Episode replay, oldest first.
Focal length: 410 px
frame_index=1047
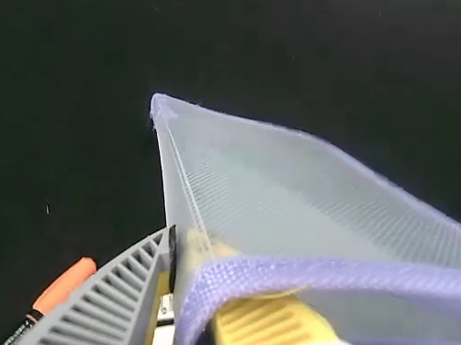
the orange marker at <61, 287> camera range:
22.8 cm
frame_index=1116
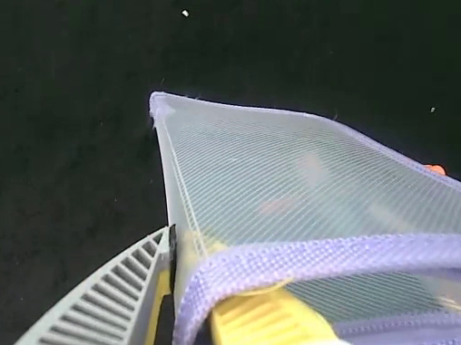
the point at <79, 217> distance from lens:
28.4 cm
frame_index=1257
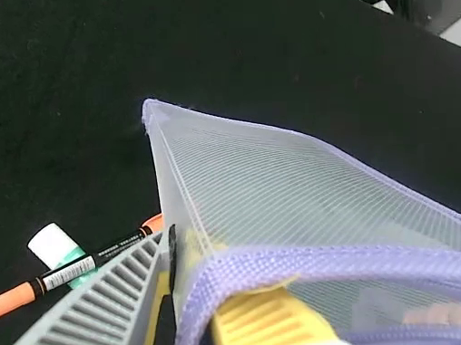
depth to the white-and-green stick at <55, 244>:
24.9 cm
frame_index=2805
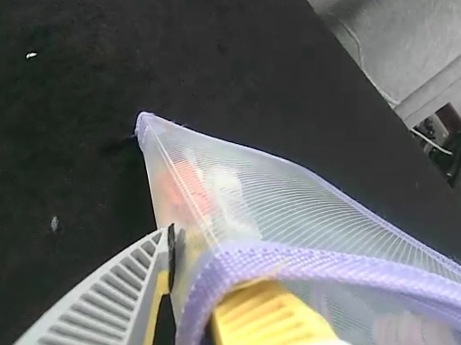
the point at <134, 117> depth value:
29.8 cm
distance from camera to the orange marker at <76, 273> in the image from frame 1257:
23.7 cm
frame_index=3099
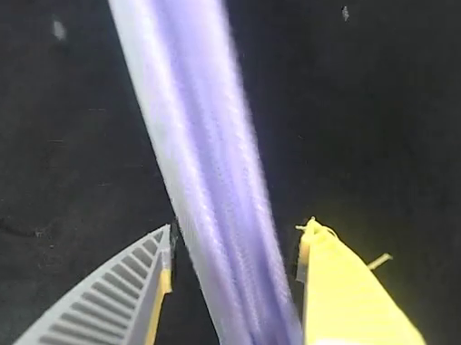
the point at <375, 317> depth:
9.1 cm
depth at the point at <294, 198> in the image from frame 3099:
23.9 cm
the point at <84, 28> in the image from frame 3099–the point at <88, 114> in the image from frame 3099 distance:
4.2 cm
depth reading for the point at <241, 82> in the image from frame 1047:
36.5 cm
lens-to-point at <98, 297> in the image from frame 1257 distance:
9.7 cm
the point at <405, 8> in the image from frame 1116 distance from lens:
32.6 cm
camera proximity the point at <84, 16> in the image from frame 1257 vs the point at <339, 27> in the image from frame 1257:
the point at <84, 16> in the image from frame 1257
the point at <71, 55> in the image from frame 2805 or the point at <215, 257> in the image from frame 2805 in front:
the point at <215, 257> in the image from frame 2805
